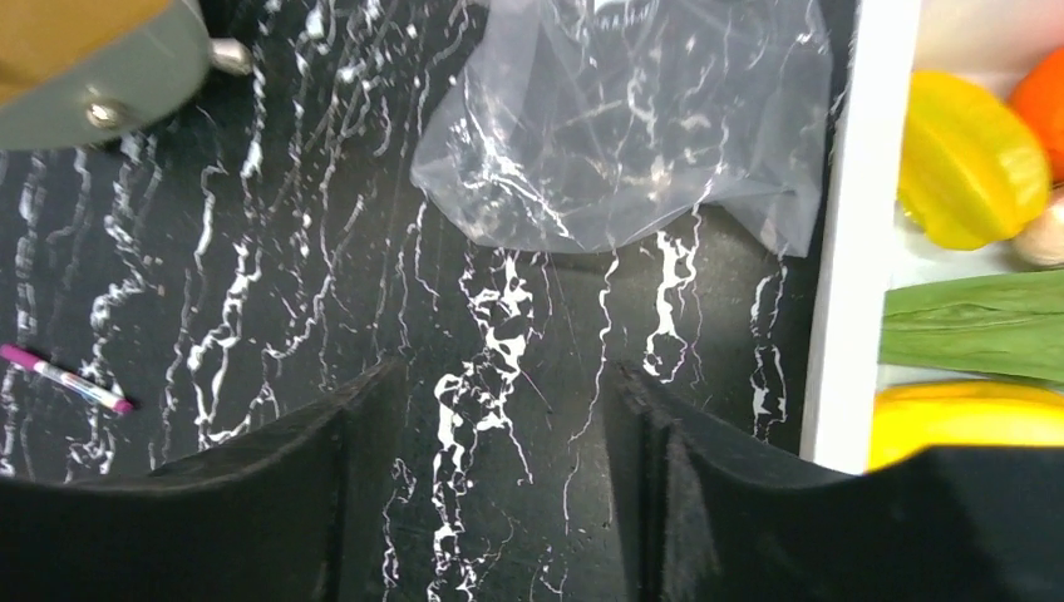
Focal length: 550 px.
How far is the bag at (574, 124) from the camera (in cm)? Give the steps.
Physical size ~ 23.3 cm
Endpoints: (430, 122), (824, 128)
Size in pixels = sqrt((824 - 430)**2 + (128 - 122)**2) = 394 px
Depth = focal length * physical size / size in pixels = 550 * 23.3 / 394 = 32.5 cm
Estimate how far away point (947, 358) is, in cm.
25.6
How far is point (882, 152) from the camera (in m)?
0.17
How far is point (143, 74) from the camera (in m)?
0.35
